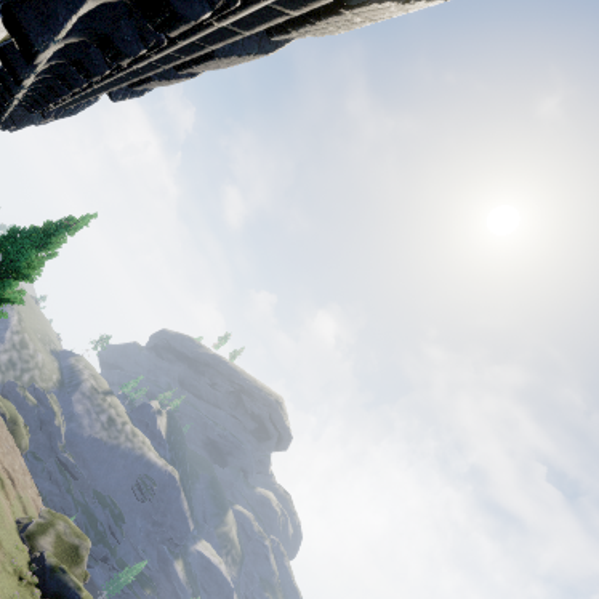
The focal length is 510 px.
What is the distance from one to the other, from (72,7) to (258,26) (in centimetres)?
134

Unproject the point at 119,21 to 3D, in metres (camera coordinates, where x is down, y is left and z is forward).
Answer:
(-1.50, 1.01, 2.82)

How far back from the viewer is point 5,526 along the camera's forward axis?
41974 millimetres

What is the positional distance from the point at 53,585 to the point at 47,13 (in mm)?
48682

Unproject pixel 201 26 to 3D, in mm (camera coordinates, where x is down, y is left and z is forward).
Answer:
(-1322, 514, 2605)

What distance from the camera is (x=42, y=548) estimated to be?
4423cm

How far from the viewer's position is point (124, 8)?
9.26 ft

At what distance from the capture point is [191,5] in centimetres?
207

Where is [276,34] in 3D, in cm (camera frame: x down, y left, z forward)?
(-219, 25, 454)

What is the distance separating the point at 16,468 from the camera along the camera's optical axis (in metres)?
65.5

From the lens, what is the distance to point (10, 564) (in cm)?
3669

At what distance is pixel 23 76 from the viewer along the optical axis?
104 inches

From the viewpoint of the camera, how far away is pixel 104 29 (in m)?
2.79

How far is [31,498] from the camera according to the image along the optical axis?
6397 cm
